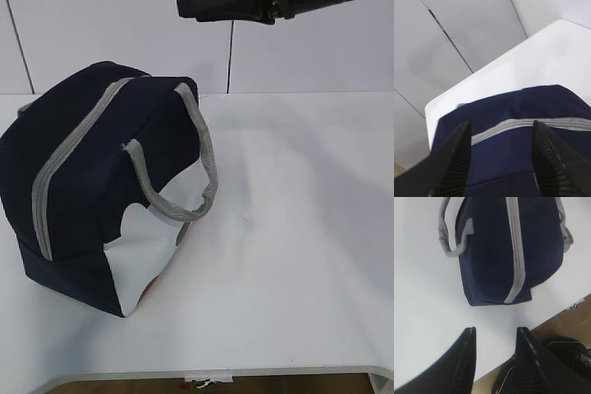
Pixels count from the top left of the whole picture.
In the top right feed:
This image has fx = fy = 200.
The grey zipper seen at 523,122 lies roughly 10 cm from the fingertips.
